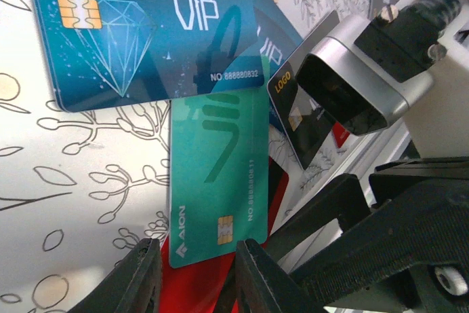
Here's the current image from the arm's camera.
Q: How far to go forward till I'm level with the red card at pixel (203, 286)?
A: 7 millimeters
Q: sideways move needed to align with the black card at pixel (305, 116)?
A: 56 millimeters to the right
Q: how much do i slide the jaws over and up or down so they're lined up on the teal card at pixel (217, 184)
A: 7 millimeters to the right / 10 millimeters up
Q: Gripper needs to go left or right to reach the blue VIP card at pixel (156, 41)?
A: Left
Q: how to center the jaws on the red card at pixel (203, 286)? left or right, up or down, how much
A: 2 millimeters to the right / 23 millimeters down
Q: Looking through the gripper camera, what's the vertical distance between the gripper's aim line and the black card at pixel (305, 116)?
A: 22 millimeters up
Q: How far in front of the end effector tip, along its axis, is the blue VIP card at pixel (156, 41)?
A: 30 millimeters
